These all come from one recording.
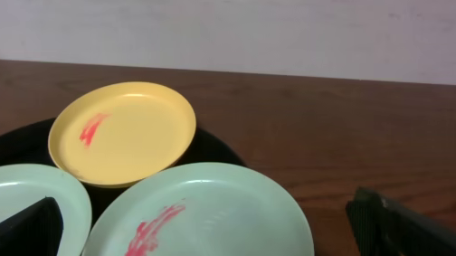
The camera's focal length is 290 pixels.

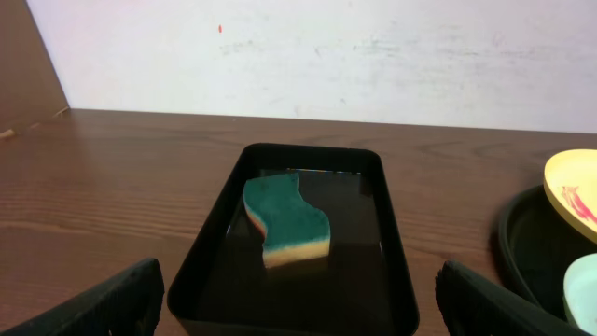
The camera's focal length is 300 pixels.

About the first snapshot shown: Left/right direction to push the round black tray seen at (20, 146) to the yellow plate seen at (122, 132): right.
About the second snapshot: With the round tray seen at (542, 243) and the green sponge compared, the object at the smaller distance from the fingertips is the green sponge.
